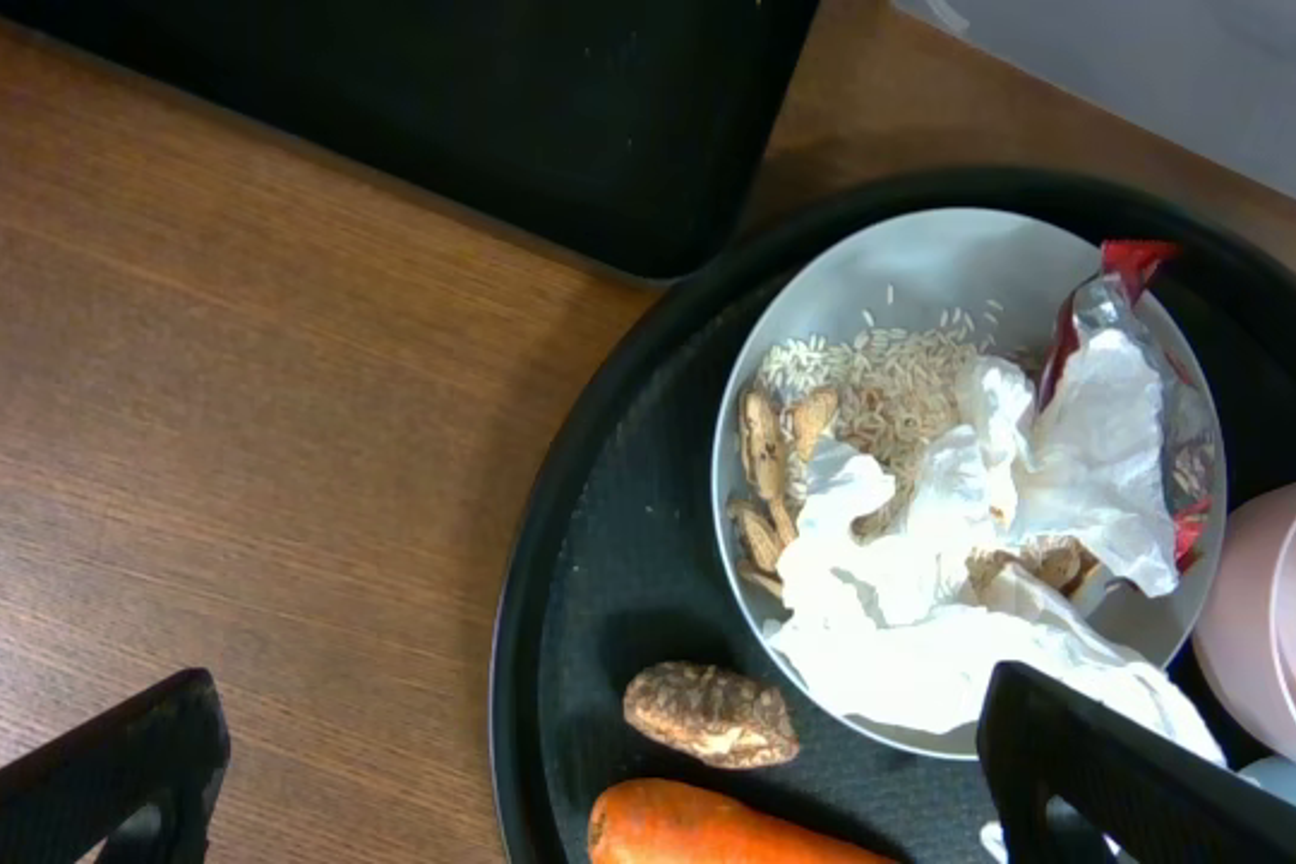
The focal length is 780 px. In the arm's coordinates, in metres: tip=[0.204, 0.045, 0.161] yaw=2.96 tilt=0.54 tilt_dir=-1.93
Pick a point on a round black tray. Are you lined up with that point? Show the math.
Round black tray: at (615, 601)
Going straight down, the gripper lands at: (551, 576)
Gap right in the image ≈ 0.022 m
Gap up in the image ≈ -0.009 m
Image right, in the arm's axes = (cos(yaw), sin(yaw)) = (cos(2.96), sin(2.96)) = (-0.984, 0.181)
Image up, in the arm's axes = (-sin(yaw), cos(yaw)) = (-0.181, -0.984)
Move = gap right × image right + gap up × image up = 0.022 × (-0.984, 0.181) + (-0.009) × (-0.181, -0.984) = (-0.020, 0.013) m
Target = tip + move = (0.204, 0.045) + (-0.020, 0.013) = (0.184, 0.058) m
Distance to move = √((-0.020)² + 0.013²) = 0.024 m
Lined up (within 0.02 m)? 0.024 ≥ 0.02, so no
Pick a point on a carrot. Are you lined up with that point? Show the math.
Carrot: at (663, 824)
Going straight down, the gripper lands at: (551, 576)
Gap right in the image ≈ 0.037 m
Gap up in the image ≈ -0.078 m
Image right, in the arm's axes = (cos(yaw), sin(yaw)) = (cos(2.96), sin(2.96)) = (-0.984, 0.181)
Image up, in the arm's axes = (-sin(yaw), cos(yaw)) = (-0.181, -0.984)
Move = gap right × image right + gap up × image up = 0.037 × (-0.984, 0.181) + (-0.078) × (-0.181, -0.984) = (-0.022, 0.083) m
Target = tip + move = (0.204, 0.045) + (-0.022, 0.083) = (0.182, 0.128) m
Distance to move = √((-0.022)² + 0.083²) = 0.086 m
Lined up (within 0.02 m)? 0.086 ≥ 0.02, so no
